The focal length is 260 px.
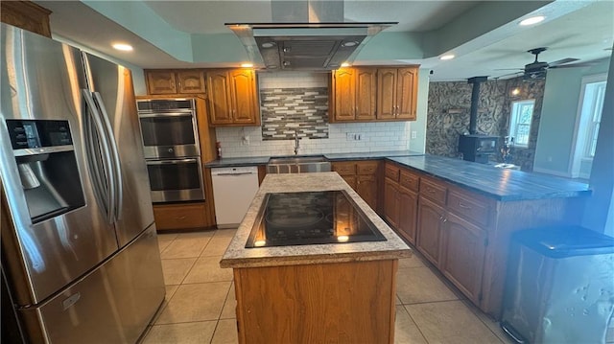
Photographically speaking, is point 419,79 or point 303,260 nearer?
point 303,260

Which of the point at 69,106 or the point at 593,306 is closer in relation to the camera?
the point at 69,106

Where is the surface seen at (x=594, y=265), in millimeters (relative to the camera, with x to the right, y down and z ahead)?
(1639, 536, 1488)

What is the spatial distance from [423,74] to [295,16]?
3050 millimetres

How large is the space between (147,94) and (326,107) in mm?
2507

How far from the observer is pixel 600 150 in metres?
1.68

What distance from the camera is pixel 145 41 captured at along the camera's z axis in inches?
95.0

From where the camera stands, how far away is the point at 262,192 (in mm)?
1942

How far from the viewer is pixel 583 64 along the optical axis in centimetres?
519

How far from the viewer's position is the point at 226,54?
3297 mm

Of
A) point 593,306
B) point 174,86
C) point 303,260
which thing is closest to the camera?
point 303,260

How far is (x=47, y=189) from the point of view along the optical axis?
4.01 feet

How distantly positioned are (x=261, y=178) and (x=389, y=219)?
1.79 metres

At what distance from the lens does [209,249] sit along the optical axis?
3039 millimetres

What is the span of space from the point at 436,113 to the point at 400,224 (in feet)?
16.8

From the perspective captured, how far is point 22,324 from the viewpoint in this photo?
108 centimetres

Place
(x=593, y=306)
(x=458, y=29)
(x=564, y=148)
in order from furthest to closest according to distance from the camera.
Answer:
(x=564, y=148)
(x=458, y=29)
(x=593, y=306)

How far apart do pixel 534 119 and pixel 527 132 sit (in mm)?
474

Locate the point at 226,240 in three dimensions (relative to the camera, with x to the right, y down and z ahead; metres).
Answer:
(-1.00, 0.86, 3.25)

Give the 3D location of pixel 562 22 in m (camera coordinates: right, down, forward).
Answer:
(2.79, -1.63, 2.85)

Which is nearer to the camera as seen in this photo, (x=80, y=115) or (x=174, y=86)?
(x=80, y=115)

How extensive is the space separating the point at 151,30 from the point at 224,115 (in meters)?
1.30

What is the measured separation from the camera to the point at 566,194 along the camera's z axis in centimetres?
170
